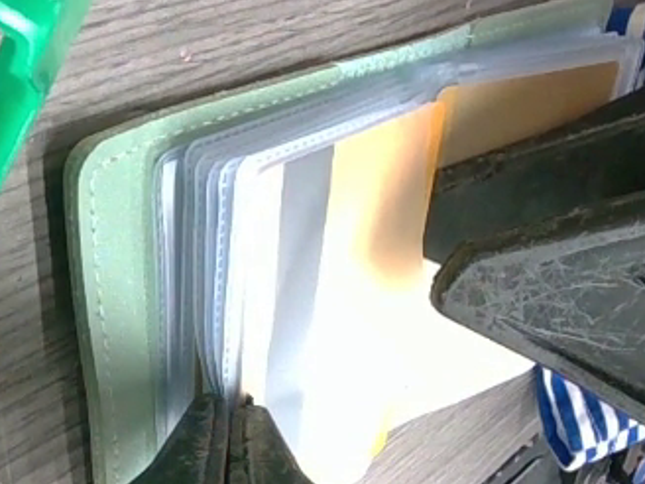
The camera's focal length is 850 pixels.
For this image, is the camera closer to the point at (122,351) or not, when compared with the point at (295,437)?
Yes
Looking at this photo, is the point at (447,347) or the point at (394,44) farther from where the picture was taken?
Between the point at (447,347) and the point at (394,44), the more distant from the lens is the point at (447,347).
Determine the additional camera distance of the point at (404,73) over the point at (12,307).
The point at (404,73) sits deeper in the scene than the point at (12,307), by 5.1cm.
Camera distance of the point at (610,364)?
The point at (610,364) is at a depth of 16.4cm.
